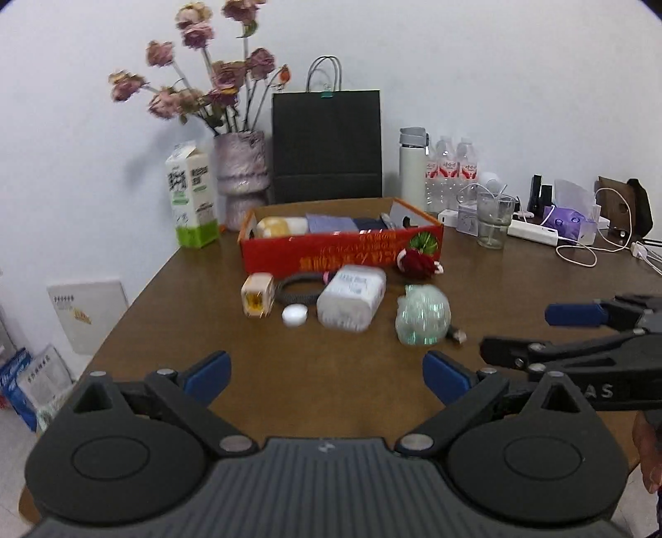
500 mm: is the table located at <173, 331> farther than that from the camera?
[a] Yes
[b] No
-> b
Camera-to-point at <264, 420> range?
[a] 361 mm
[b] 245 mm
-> b
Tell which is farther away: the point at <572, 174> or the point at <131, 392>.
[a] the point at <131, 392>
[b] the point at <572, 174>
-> b
